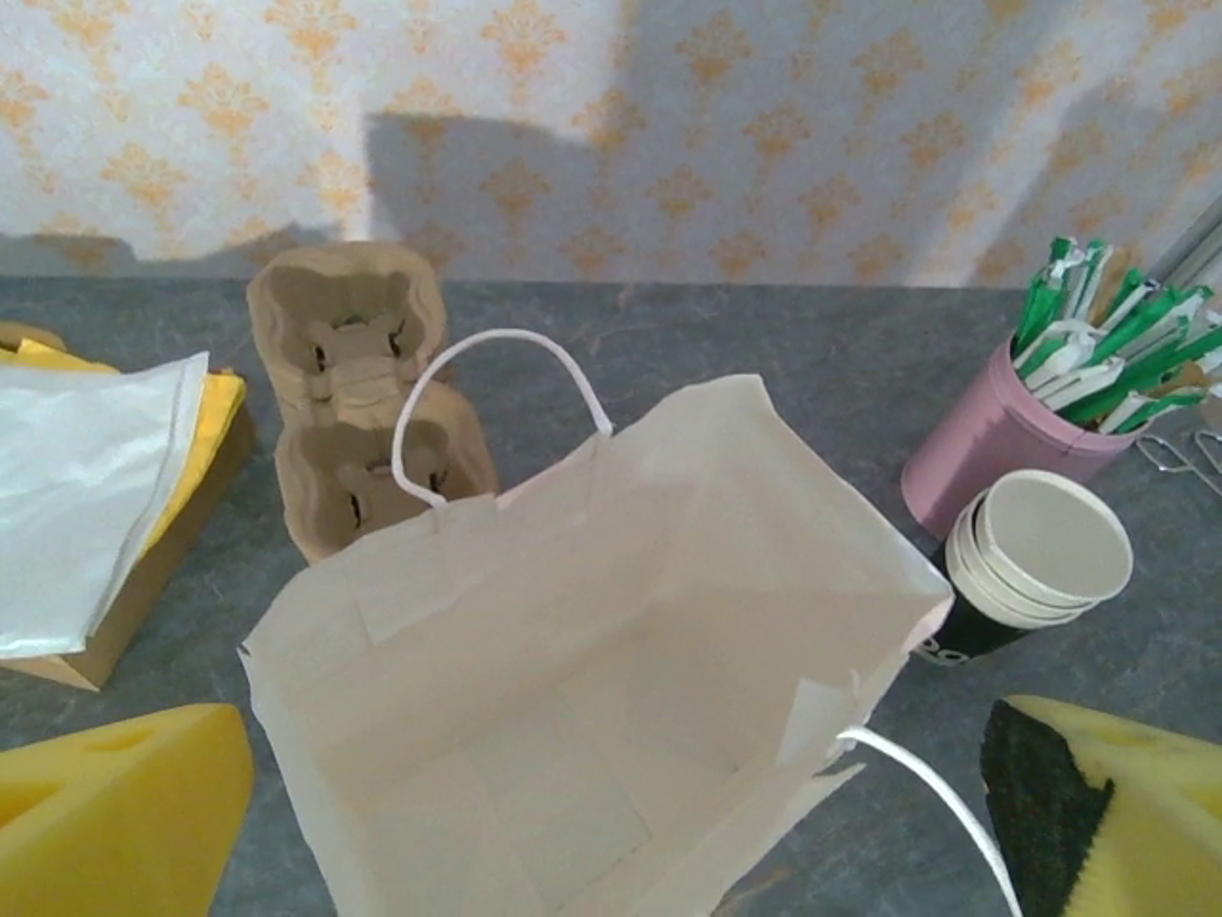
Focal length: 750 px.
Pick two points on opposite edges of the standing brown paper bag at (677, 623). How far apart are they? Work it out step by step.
Physical span ~ 21.8 cm
Endpoints: (258, 623), (940, 623)
Span in pixels = 940 - 258 = 682 px
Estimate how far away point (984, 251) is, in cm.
75.7
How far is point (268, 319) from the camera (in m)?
0.427
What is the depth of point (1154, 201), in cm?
73.6
